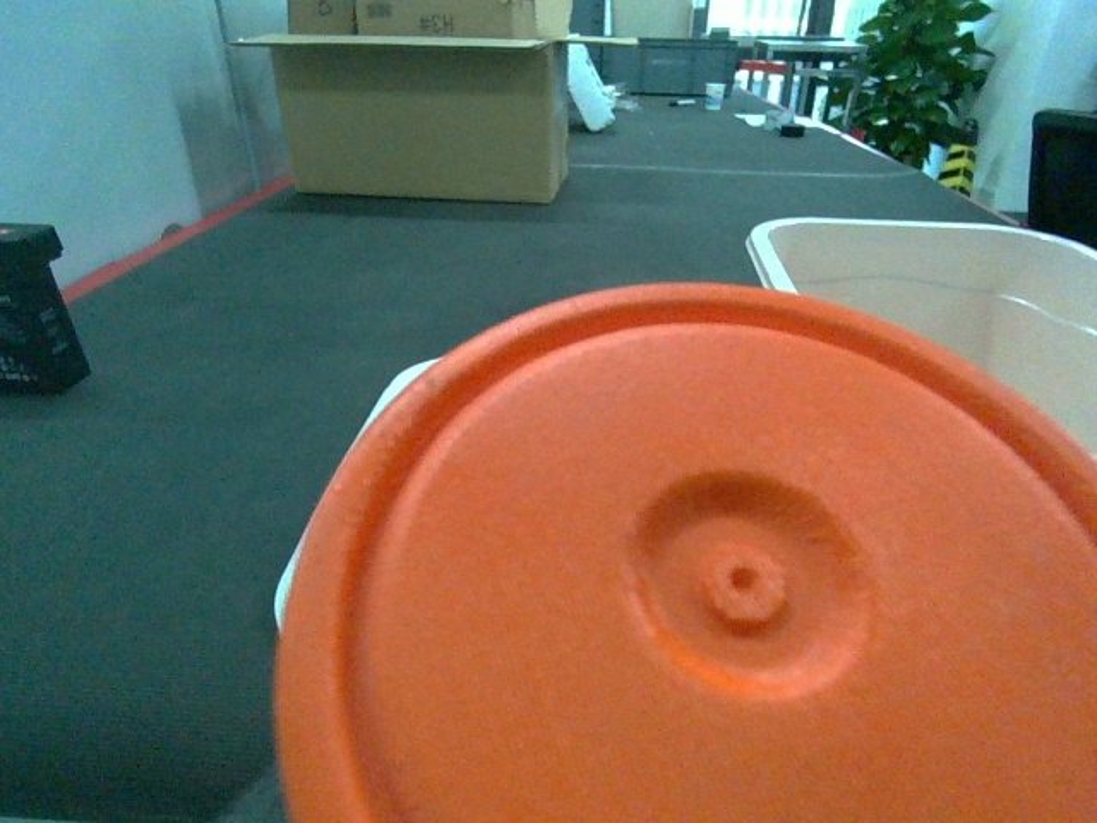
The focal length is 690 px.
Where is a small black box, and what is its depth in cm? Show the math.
Location: (33, 309)
Edge pixels: (45, 225), (45, 395)
Apparent span = 395 − 225 = 170 px
Actual span ≈ 14.2 cm
Distance from the camera = focal length × actual span / apparent span = 690 × 14.2 / 170 = 57.6 cm
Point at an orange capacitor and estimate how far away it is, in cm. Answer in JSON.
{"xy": [686, 583], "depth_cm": 7.5}
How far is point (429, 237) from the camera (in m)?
0.998
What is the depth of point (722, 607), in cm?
7.3
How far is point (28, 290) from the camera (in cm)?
54.3
